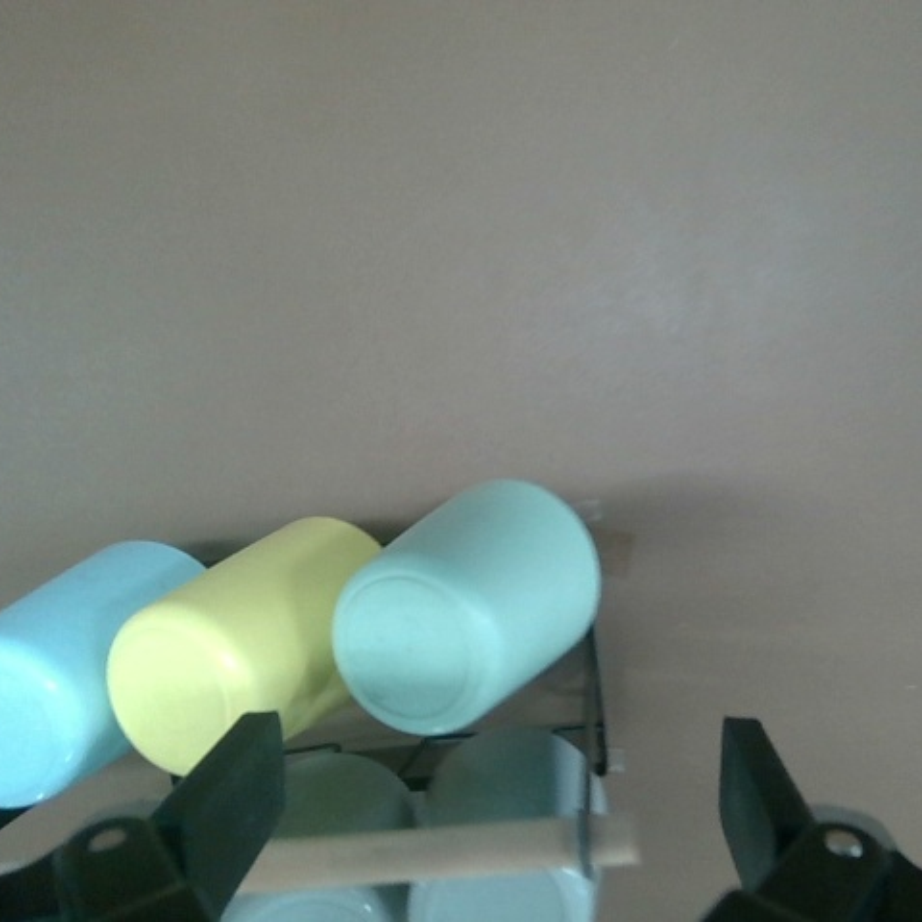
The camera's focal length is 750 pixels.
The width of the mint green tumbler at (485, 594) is 0.059m.
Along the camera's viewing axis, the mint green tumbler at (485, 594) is 0.217m out.
